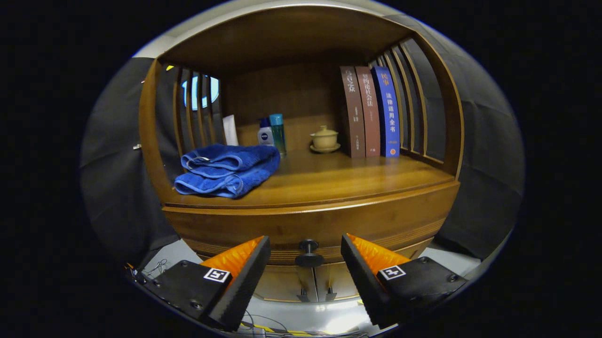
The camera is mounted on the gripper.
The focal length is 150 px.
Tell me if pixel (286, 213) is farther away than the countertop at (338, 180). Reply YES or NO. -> NO.
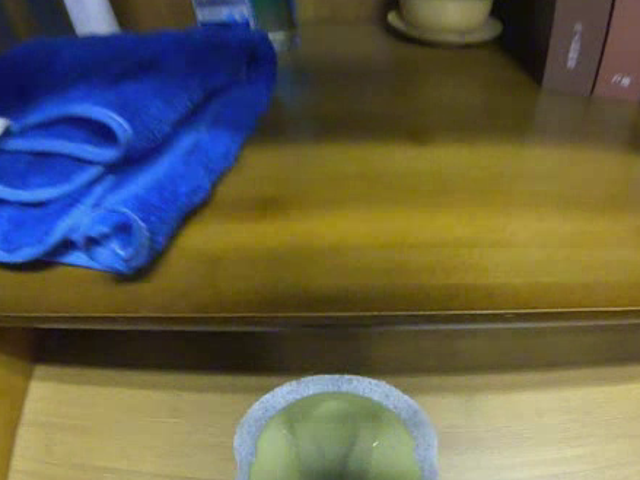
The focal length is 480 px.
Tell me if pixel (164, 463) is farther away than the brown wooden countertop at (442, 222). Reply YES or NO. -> YES.
